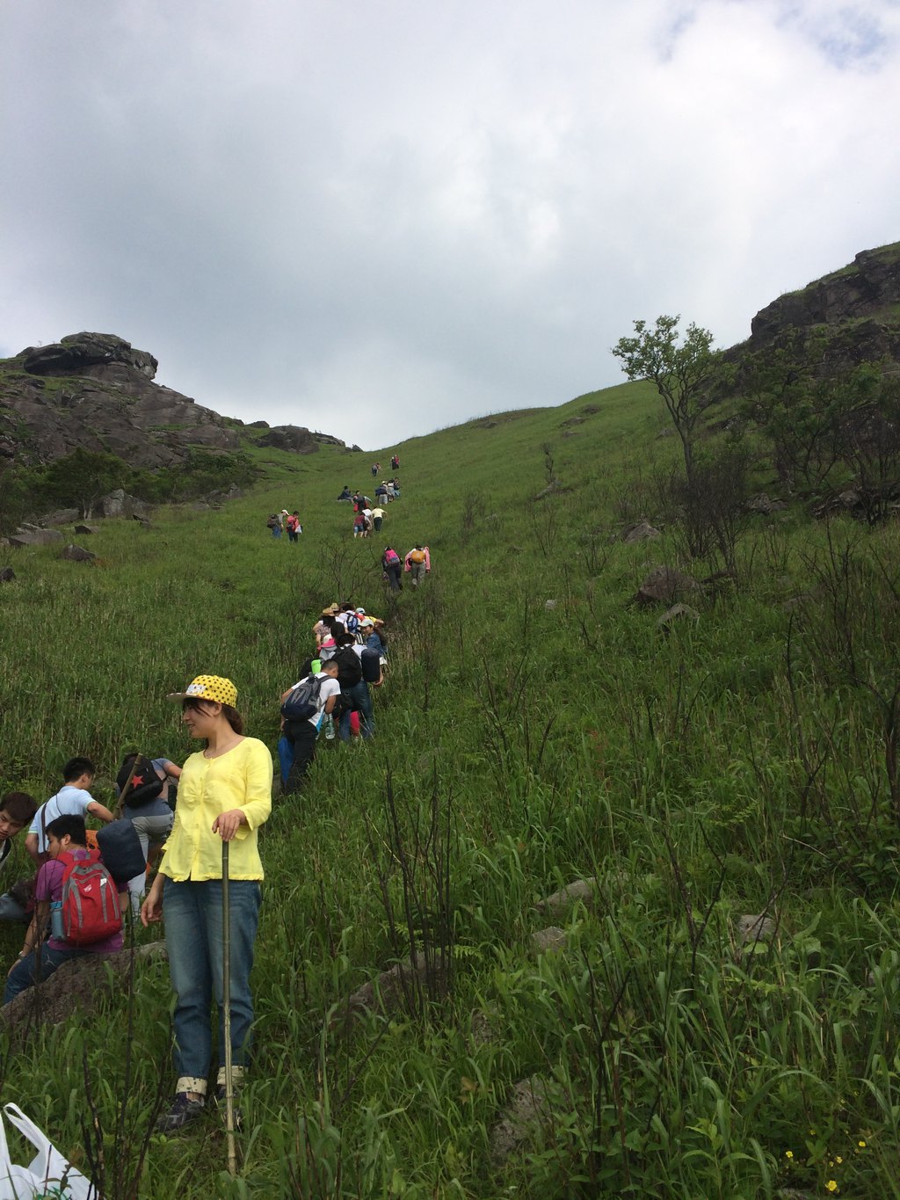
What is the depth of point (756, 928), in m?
2.66
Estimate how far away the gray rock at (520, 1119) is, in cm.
211.7
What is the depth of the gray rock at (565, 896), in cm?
328.1
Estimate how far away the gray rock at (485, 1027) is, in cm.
257.0
